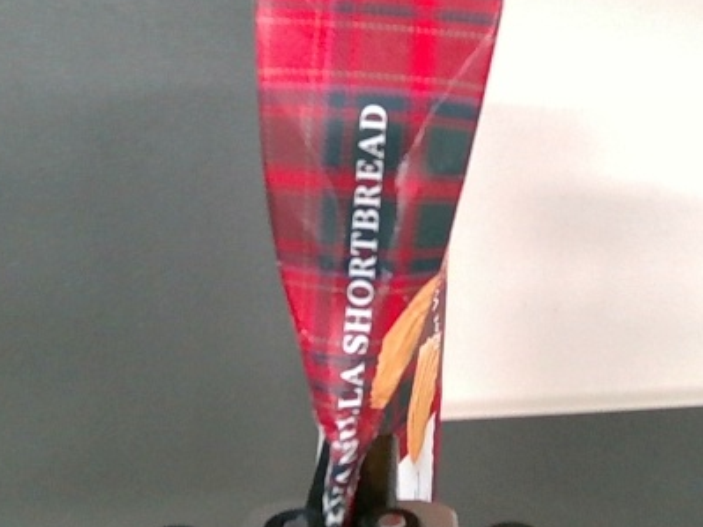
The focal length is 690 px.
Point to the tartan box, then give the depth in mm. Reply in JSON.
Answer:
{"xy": [374, 221], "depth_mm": 110}

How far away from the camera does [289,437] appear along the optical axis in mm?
409

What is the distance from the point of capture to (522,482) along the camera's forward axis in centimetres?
41.7

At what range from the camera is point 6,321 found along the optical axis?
389 millimetres

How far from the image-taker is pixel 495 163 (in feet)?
1.188

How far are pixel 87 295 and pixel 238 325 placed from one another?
3.27 inches

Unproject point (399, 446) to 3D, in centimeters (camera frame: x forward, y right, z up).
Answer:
(14.9, 1.1, -4.0)

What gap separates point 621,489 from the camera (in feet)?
1.373

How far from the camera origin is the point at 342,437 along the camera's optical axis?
0.120 m

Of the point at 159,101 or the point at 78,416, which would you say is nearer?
the point at 159,101

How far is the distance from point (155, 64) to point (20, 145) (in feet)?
0.271

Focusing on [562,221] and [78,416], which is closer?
[562,221]

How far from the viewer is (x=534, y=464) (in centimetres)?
41.3

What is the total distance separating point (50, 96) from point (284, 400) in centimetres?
20.6

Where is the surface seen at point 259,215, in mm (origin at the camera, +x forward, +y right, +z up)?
(373, -49, 26)

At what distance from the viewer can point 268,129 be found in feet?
0.367

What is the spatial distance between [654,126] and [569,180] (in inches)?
2.13

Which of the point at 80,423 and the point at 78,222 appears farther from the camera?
the point at 80,423
